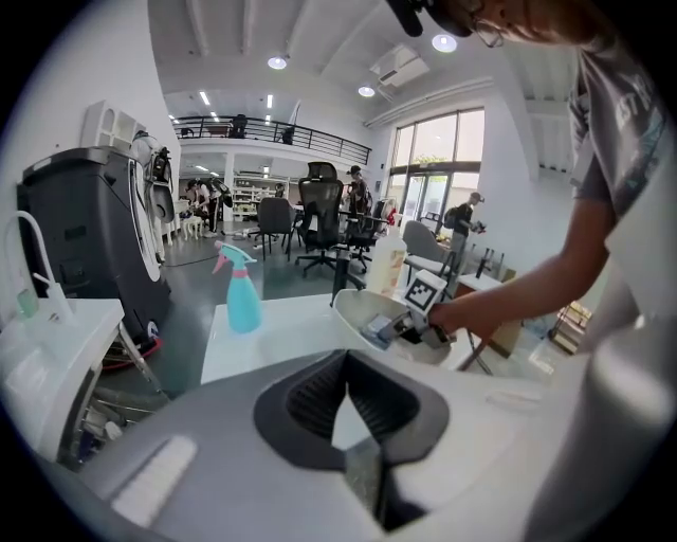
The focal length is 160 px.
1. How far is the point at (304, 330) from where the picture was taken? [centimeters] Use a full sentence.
From the lens, the point at (304, 330) is about 38.3 centimeters away.
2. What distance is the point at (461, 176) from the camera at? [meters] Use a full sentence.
Measured from the camera, the point at (461, 176) is 3.267 meters away.
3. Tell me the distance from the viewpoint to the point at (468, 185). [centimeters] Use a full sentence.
Along the camera's viewing axis, the point at (468, 185) is 317.2 centimeters out.
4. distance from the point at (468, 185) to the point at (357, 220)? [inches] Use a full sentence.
The actual distance between the point at (468, 185) and the point at (357, 220) is close to 143.4 inches.
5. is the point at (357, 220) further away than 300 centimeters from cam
No
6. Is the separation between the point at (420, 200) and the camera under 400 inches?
Yes
